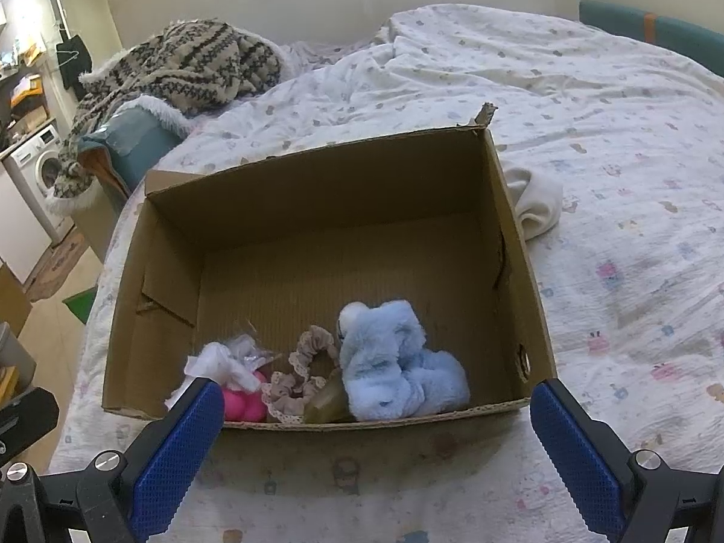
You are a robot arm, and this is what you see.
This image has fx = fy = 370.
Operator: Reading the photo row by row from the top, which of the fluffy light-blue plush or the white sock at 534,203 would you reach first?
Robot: The white sock.
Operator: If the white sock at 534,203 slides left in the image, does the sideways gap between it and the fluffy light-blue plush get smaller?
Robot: Yes.
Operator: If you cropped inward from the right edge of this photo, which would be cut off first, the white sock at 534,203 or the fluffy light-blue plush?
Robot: The white sock.
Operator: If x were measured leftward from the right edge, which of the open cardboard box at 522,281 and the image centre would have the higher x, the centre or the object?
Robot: The centre.
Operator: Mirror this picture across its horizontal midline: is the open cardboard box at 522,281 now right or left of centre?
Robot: Right.
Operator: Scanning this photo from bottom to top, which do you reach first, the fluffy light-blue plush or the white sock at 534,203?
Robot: The fluffy light-blue plush.
